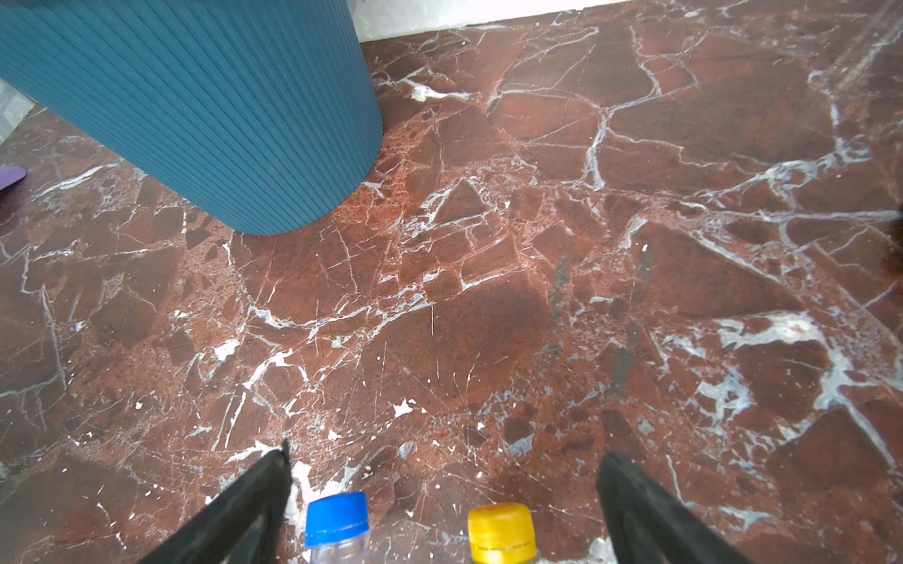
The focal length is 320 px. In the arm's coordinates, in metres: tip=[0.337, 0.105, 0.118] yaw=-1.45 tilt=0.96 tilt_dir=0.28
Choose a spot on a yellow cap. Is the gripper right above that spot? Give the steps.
Yellow cap: at (502, 529)
Going straight down, the gripper lands at: (476, 461)
Gap right in the image: about 0.014 m
Gap up in the image: about -0.024 m
Image right, in the arm's axes = (cos(yaw), sin(yaw)) = (cos(-1.45), sin(-1.45)) = (0.121, -0.993)
Image up, in the arm's axes = (-sin(yaw), cos(yaw)) = (0.993, 0.121)
Move = gap right * image right + gap up * image up = 0.014 * (0.121, -0.993) + (-0.024) * (0.993, 0.121) = (-0.022, -0.017) m
Target = tip + move = (0.337, 0.105) + (-0.022, -0.017) = (0.315, 0.088) m
Distance to move = sqrt((-0.022)^2 + (-0.017)^2) = 0.028 m
Lined up (within 0.02 m)? 0.028 >= 0.02, so no
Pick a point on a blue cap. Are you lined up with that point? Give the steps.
Blue cap: at (337, 525)
Going straight down, the gripper lands at: (476, 461)
Gap right in the image: about -0.063 m
Gap up in the image: about -0.025 m
Image right, in the arm's axes = (cos(yaw), sin(yaw)) = (cos(-1.45), sin(-1.45)) = (0.121, -0.993)
Image up, in the arm's axes = (-sin(yaw), cos(yaw)) = (0.993, 0.121)
Move = gap right * image right + gap up * image up = -0.063 * (0.121, -0.993) + (-0.025) * (0.993, 0.121) = (-0.032, 0.060) m
Target = tip + move = (0.337, 0.105) + (-0.032, 0.060) = (0.305, 0.165) m
Distance to move = sqrt((-0.032)^2 + 0.060^2) = 0.068 m
Lined up (within 0.02 m)? 0.068 >= 0.02, so no
